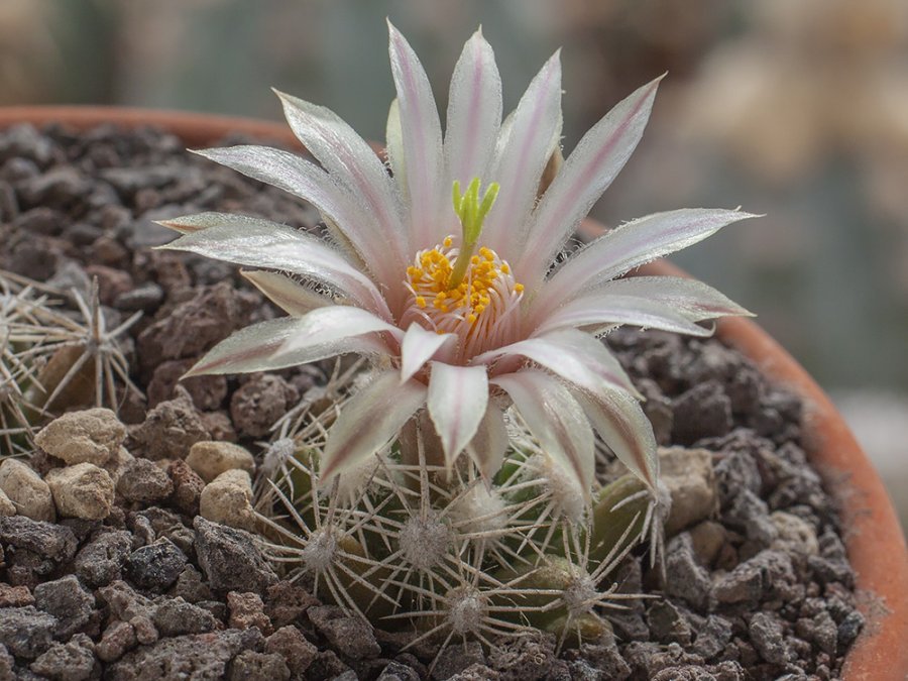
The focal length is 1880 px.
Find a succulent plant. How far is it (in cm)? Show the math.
Location: (456, 353)
Endpoints: (395, 30), (476, 636)
Apparent span = sqrt((476 - 395)^2 + (636 - 30)^2) = 611 px
Actual span: about 4.1 cm
Distance = focal length * actual span / apparent span = 1880 * 4.1 / 611 = 12.6 cm
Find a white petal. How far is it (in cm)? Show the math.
Location: (418, 142)
Endpoints: (389, 21), (432, 245)
Apparent span = sqrt((432 - 389)^2 + (245 - 21)^2) = 228 px
Actual span: about 1.6 cm
Distance = focal length * actual span / apparent span = 1880 * 1.6 / 228 = 13.2 cm
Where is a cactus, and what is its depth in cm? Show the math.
Location: (447, 535)
Endpoints: (259, 495), (635, 595)
Apparent span = sqrt((635 - 259)^2 + (595 - 495)^2) = 389 px
Actual span: about 2.6 cm
Distance = focal length * actual span / apparent span = 1880 * 2.6 / 389 = 12.6 cm
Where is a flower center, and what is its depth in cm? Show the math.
Location: (465, 282)
Endpoints: (457, 182), (465, 359)
Apparent span = sqrt((465 - 457)^2 + (359 - 182)^2) = 177 px
Actual span: about 1.2 cm
Distance = focal length * actual span / apparent span = 1880 * 1.2 / 177 = 12.7 cm
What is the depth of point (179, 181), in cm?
16.4
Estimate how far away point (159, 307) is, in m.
0.150
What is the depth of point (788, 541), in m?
0.140
